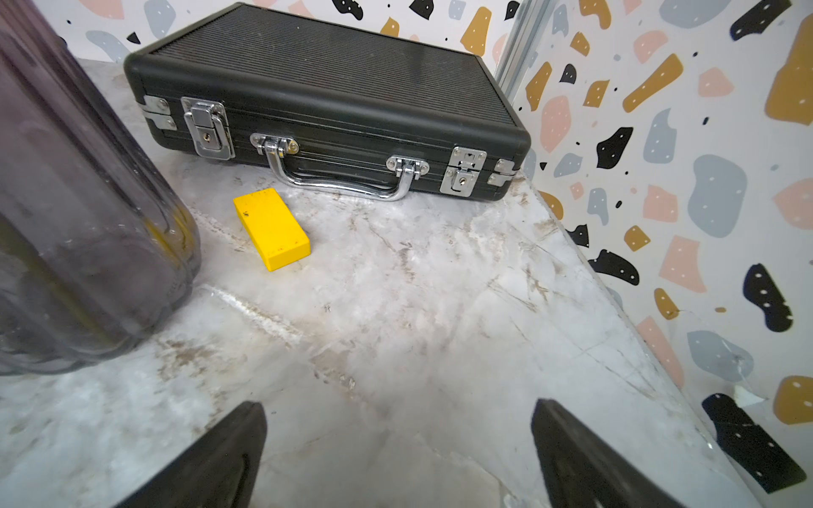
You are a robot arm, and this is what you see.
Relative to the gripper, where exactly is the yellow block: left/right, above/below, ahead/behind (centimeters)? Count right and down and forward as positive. [-8.0, -1.1, 10.8]
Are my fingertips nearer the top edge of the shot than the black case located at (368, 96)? no
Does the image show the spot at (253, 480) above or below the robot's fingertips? below
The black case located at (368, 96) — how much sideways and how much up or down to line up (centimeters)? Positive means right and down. [-2.6, -9.0]
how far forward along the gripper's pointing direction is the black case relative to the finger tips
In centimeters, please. 18.1
